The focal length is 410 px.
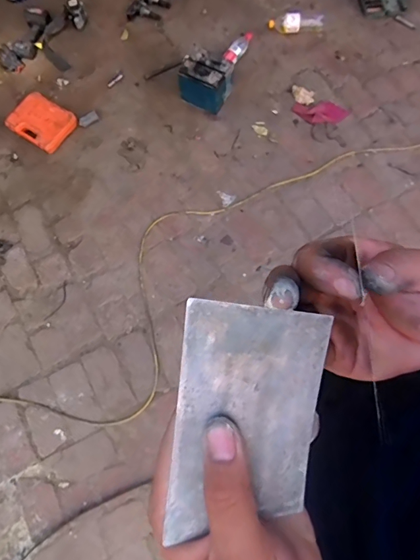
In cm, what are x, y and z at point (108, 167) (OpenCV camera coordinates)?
(-40.6, -45.1, 159.0)

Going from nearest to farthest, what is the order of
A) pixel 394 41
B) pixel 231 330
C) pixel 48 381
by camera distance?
pixel 231 330 < pixel 48 381 < pixel 394 41

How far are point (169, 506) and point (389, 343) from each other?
0.571 feet

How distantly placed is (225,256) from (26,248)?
29.49 inches

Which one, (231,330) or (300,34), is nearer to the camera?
(231,330)

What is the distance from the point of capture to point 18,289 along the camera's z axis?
4.850 feet

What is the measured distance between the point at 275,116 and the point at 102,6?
3.221 ft

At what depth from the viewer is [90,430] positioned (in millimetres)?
1388

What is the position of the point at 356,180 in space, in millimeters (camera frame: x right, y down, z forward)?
(575, -392, 1586)

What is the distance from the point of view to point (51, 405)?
4.565ft

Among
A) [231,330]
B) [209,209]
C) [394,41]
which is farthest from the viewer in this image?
[394,41]

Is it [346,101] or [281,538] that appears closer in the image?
[281,538]

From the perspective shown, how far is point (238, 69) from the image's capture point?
1646 mm

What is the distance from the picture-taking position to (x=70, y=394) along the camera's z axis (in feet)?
4.61

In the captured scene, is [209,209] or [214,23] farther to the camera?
[214,23]

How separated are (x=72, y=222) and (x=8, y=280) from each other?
310 millimetres

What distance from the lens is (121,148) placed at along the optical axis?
1616 mm

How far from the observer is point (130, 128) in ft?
5.35

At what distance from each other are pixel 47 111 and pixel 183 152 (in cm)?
57.1

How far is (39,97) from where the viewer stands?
1.60 metres

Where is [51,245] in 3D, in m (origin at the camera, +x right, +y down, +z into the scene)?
(-0.597, -0.133, 1.521)

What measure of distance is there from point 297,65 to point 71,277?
50.99 inches

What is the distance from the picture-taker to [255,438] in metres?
0.23
